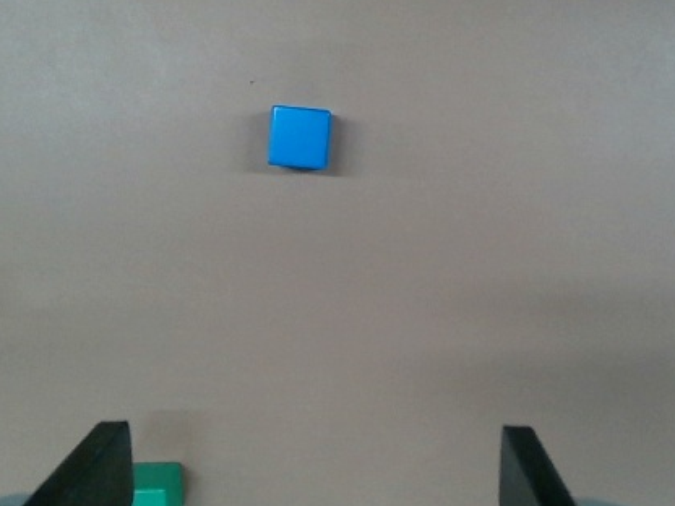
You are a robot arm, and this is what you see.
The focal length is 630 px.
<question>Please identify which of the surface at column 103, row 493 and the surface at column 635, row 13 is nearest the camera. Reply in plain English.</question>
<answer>The surface at column 103, row 493 is in front.</answer>
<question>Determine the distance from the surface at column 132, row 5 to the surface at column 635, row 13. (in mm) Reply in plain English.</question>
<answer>About 458 mm, straight-line.</answer>
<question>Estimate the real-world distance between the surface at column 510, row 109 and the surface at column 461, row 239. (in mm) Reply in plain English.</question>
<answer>About 129 mm, straight-line.</answer>
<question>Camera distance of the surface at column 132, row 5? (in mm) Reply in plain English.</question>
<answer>I'd estimate 555 mm.</answer>
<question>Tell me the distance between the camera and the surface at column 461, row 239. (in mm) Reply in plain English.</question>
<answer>Its depth is about 590 mm.</answer>
